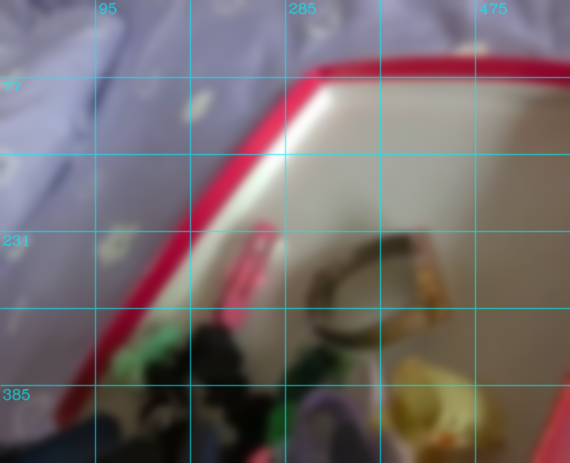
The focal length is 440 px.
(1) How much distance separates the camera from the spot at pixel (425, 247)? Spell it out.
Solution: sixteen centimetres
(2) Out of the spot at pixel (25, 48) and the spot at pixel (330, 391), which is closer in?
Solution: the spot at pixel (330, 391)
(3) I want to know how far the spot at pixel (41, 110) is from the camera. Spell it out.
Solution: fifty centimetres
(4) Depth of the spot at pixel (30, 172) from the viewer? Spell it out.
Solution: forty-nine centimetres
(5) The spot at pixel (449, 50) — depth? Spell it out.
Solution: twenty-seven centimetres
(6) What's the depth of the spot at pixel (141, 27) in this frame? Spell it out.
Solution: fifty-five centimetres
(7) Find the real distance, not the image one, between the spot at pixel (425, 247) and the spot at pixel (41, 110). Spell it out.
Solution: fifty-three centimetres
